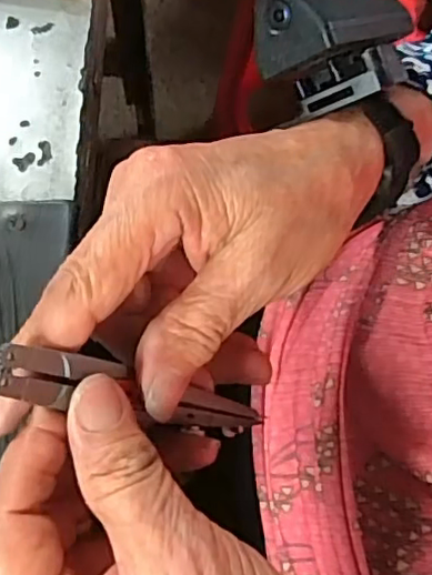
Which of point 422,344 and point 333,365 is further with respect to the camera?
point 333,365

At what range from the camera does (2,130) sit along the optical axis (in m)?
0.302

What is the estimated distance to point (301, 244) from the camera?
205 mm

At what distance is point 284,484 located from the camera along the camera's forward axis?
33.6cm

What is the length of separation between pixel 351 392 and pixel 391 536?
0.058 meters

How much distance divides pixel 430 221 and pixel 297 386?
110 millimetres

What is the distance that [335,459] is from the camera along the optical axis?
30.0 cm

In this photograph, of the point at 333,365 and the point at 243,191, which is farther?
the point at 333,365

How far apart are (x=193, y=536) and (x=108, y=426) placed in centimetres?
3.6

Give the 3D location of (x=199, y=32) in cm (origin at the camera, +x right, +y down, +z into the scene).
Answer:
(-3.0, -46.1, 114.9)

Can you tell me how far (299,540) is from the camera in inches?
12.91

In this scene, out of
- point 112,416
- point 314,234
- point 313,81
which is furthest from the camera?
point 313,81

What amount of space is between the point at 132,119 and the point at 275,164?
0.890 m

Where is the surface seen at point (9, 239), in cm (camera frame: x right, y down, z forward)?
(-8.6, -2.1, 27.2)

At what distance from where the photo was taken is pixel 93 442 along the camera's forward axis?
0.179m

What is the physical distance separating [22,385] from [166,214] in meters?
0.060

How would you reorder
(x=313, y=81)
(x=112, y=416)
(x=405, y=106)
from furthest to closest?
1. (x=405, y=106)
2. (x=313, y=81)
3. (x=112, y=416)

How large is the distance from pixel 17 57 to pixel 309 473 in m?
0.247

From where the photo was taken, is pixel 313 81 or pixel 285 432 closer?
pixel 313 81

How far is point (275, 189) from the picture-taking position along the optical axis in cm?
19.8

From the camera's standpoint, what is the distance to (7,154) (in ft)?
0.978

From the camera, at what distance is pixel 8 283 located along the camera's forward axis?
26.7cm

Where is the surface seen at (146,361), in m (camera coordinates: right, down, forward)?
(-0.021, 0.021, 0.194)
